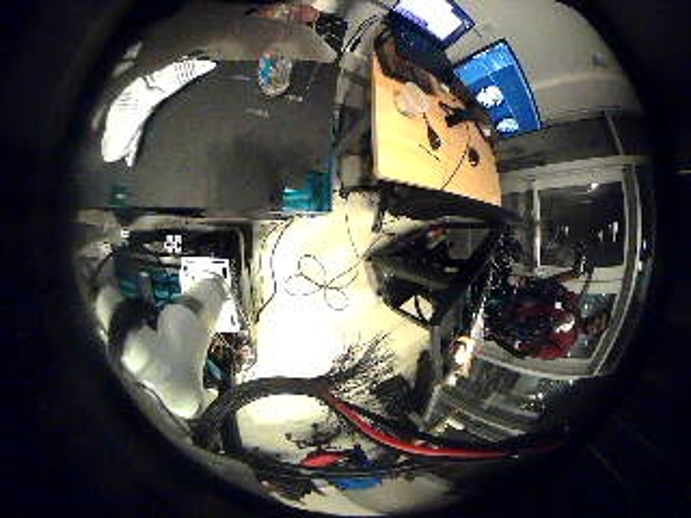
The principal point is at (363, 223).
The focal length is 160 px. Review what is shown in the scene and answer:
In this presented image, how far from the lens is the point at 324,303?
1137mm

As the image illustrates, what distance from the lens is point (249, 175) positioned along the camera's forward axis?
26.9 centimetres

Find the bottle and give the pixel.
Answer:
(275, 72)

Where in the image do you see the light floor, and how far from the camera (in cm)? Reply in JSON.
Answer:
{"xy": [314, 281], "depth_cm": 110.0}

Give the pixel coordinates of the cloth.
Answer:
(156, 102)

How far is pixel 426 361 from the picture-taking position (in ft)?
5.519

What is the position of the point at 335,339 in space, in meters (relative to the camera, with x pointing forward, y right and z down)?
(1.152, -0.268, 1.027)

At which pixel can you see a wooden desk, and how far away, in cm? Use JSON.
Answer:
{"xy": [407, 150], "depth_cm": 51.2}

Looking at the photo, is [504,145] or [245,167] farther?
[504,145]

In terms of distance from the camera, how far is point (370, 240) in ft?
4.507

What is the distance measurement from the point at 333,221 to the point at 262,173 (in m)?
0.942

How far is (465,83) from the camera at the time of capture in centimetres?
62.9

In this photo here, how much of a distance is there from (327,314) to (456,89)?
1.825 m

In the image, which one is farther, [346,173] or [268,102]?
[346,173]

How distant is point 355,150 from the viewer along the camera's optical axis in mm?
1279

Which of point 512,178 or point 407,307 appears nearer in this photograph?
point 512,178

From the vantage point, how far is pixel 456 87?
2.394 ft

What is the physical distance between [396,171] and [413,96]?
0.316 metres

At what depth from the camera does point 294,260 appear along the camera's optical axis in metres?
1.045

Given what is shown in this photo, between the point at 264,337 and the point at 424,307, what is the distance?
1.672m

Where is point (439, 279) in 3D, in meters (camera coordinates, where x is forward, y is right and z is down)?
(0.666, 0.322, 0.275)
